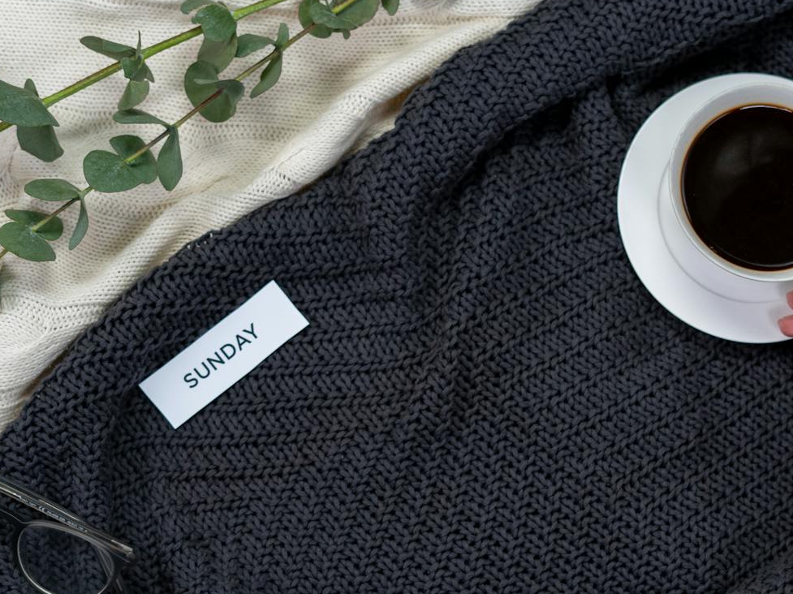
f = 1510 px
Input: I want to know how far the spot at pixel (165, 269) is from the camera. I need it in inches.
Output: 30.5
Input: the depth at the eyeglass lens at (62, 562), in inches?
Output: 30.4
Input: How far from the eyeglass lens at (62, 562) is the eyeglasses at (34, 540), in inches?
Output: 0.7
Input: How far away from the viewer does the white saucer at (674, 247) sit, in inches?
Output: 30.6
